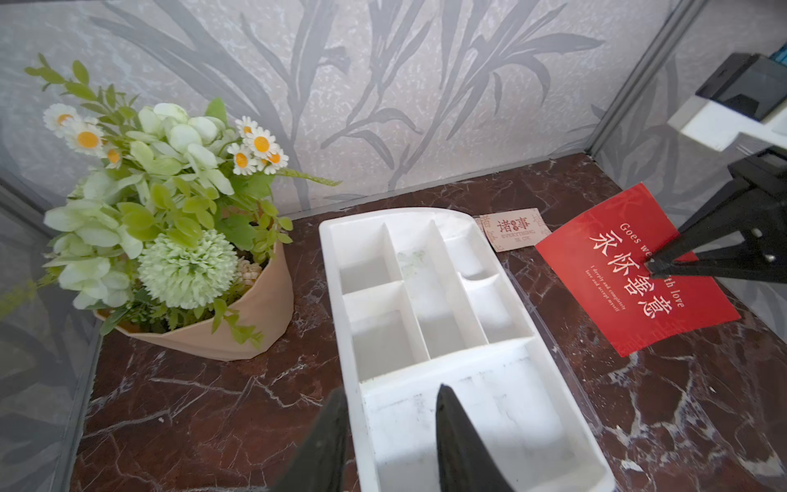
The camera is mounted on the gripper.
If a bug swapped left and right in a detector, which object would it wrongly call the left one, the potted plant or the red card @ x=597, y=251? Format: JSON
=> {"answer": "the red card"}
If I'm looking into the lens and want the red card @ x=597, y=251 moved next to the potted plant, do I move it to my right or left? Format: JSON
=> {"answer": "right"}
